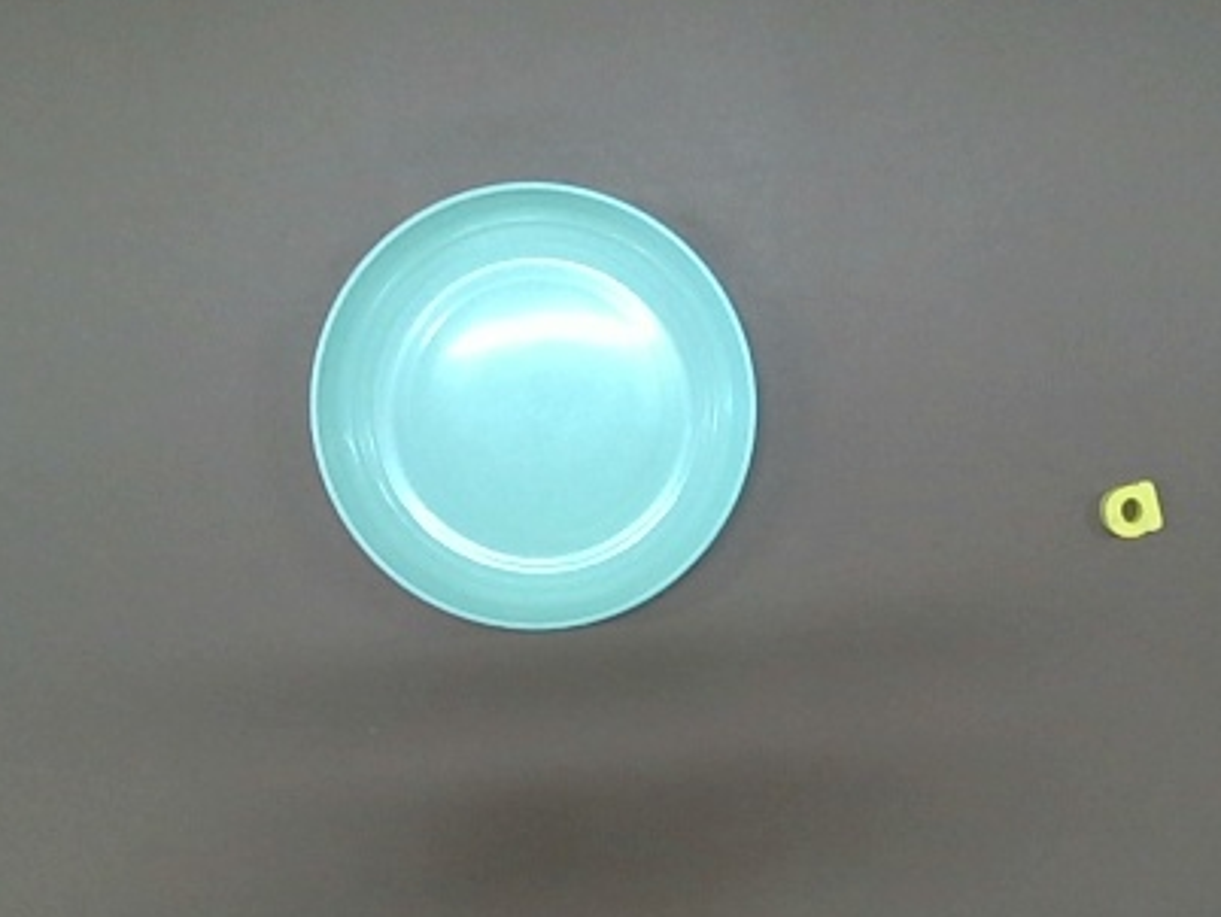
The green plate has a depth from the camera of 540 millimeters.
